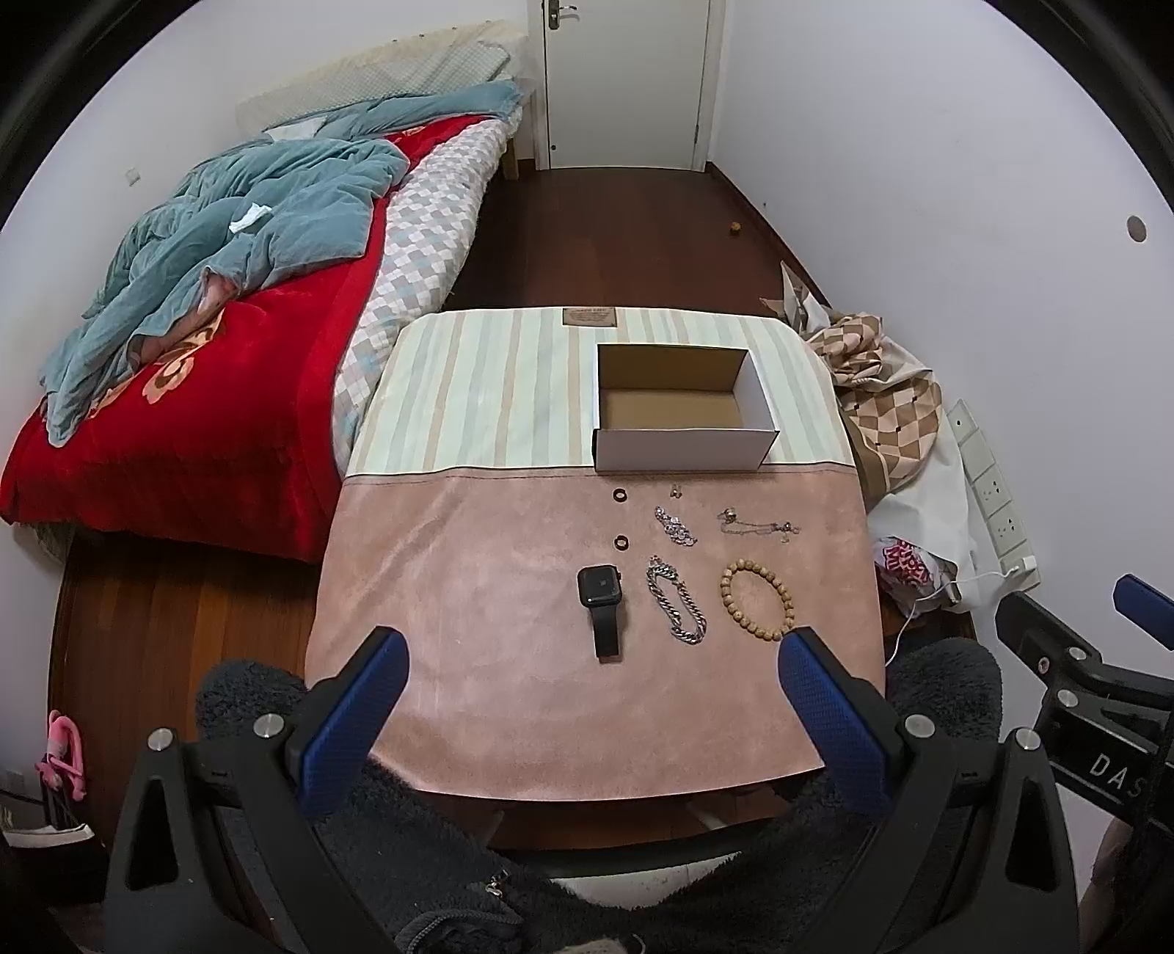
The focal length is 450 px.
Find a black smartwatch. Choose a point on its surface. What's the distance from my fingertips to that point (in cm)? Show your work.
Where the fingertips would meet: pixel (589, 615), depth ≈ 13.1 cm
Black smartwatch: pixel (601, 598), depth ≈ 35.3 cm
Ahead = object depth − fingertip depth = 35.3 − 13.1 = 22.2 cm
Right of the fingertips ≈ 0.9 cm
Down from the fingertips ≈ 4.5 cm
Distance = √(ahead² + right² + down²) = √(22.2² + 0.9² + 4.5²) = 22.7 cm
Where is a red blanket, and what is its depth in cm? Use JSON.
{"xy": [220, 412], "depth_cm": 46.1}
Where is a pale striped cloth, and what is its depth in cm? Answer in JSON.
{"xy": [476, 381], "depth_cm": 53.3}
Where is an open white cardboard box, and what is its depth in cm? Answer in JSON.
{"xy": [683, 447], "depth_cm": 43.6}
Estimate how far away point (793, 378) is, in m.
0.55
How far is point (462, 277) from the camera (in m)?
1.40
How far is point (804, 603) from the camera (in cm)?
39.9
